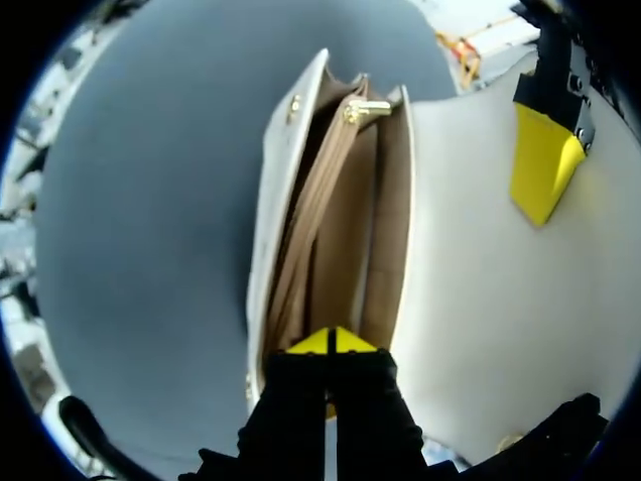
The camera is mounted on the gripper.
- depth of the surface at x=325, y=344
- approximately 8.8 cm
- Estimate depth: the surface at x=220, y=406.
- approximately 16.0 cm
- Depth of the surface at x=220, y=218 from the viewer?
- approximately 17.0 cm
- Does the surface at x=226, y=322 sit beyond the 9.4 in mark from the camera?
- no
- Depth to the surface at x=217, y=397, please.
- approximately 16.1 cm
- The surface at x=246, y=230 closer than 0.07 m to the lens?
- no
